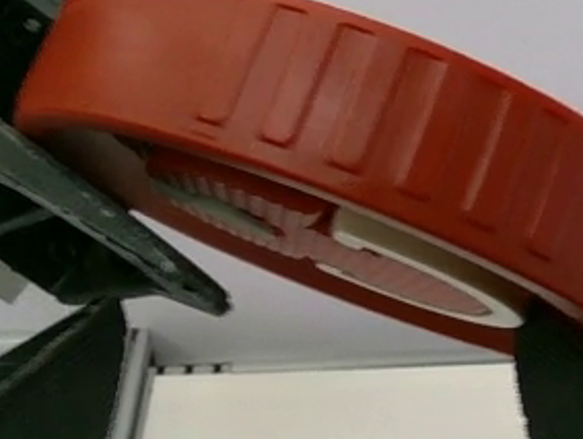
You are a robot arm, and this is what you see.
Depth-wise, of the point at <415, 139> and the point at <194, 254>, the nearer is the point at <415, 139>.
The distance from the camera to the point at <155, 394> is 81 cm.
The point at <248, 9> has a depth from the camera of 9 cm.
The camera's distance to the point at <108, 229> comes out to 13 cm.
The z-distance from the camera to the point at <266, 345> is 89 cm.
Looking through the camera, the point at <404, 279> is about 14 cm away.
